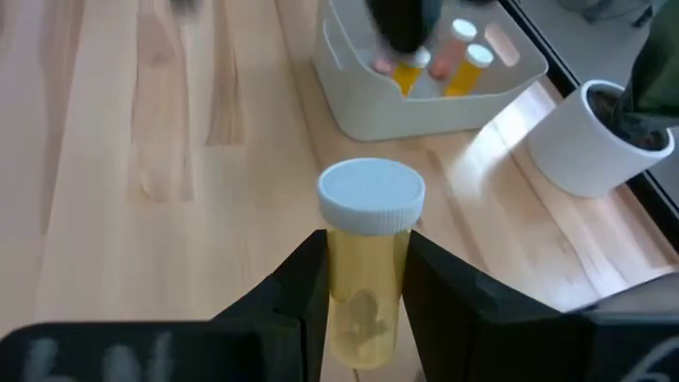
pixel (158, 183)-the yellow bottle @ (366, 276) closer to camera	yellow bottle @ (366, 276)
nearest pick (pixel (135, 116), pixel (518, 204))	pixel (135, 116)
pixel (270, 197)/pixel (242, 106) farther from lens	pixel (242, 106)
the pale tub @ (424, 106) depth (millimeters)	290
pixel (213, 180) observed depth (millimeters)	262
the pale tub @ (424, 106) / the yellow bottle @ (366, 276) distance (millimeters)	234
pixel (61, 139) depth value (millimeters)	250
